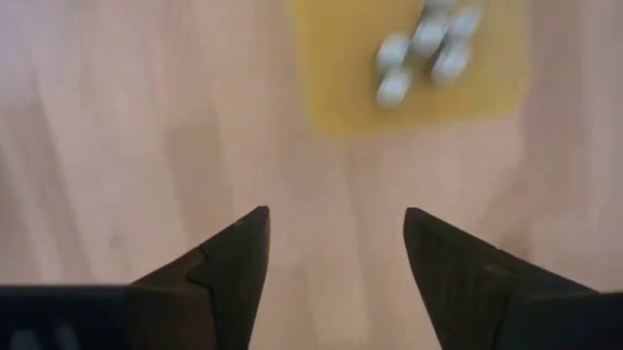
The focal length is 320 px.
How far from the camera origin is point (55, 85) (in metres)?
0.253

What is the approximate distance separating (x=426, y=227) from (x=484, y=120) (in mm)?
188

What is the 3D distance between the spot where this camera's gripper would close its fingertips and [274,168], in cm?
15.1

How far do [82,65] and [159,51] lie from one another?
65 mm

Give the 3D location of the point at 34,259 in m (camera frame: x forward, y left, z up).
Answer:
(0.274, 0.244, -0.074)

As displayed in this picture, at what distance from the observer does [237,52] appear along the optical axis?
0.243 m

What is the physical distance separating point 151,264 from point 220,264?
0.790 ft

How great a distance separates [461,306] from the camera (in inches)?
2.98

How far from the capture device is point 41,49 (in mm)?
249

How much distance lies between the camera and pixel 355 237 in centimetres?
25.7

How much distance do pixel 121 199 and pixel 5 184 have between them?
102mm

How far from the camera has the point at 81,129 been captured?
0.256 meters

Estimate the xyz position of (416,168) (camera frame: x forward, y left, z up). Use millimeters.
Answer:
(248, -83, 5)

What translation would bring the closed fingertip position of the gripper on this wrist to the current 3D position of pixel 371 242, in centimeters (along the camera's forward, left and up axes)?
(14.8, -3.9, -3.6)

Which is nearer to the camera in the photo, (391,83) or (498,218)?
(391,83)

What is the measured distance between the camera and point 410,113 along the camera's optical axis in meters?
0.243

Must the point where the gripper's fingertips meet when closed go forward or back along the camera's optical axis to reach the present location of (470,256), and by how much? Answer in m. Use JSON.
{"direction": "back", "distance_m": 0.039}

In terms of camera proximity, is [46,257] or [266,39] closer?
[266,39]

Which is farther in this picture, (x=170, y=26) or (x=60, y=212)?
(x=60, y=212)

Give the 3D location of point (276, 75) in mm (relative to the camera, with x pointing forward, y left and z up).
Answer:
(243, 26, 78)

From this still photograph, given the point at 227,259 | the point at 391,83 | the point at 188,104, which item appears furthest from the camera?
the point at 188,104

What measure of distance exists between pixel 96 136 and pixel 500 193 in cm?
33.0

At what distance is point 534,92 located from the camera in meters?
0.237

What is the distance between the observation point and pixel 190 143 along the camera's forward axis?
254 mm

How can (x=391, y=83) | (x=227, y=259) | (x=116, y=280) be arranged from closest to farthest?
(x=227, y=259)
(x=391, y=83)
(x=116, y=280)

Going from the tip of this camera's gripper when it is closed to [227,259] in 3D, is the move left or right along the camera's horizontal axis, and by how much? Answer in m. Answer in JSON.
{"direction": "left", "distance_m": 0.029}
